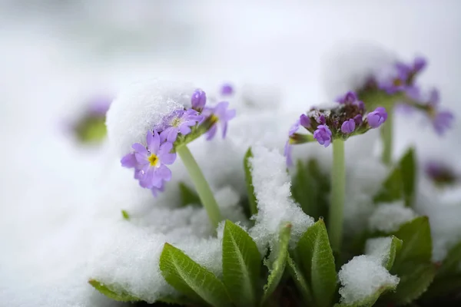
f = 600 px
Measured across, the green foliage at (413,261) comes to 13 millimetres.
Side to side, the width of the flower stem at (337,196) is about 4 millimetres.
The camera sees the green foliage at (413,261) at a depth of 199 millimetres.
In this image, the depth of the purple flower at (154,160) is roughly 175 millimetres.
